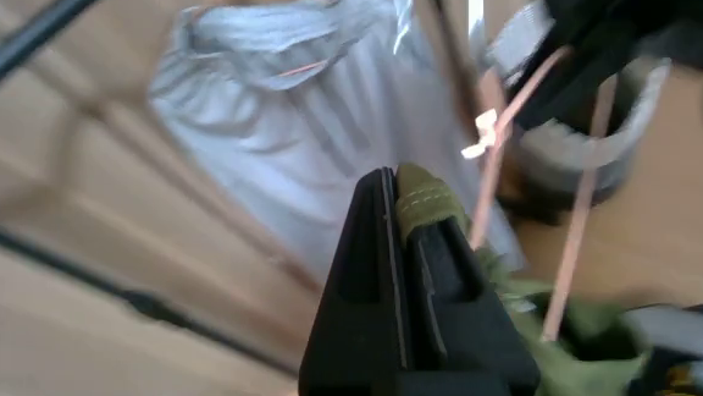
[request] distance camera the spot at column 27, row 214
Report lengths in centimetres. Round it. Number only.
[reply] 59
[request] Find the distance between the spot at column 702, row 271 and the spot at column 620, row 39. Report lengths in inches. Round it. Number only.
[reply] 45
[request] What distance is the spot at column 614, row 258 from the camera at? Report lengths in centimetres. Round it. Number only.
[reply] 113
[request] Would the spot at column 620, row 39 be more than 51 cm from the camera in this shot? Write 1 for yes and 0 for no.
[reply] 0
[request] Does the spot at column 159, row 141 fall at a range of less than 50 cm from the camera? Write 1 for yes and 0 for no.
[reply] 0
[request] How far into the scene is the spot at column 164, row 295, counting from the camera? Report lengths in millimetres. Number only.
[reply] 790
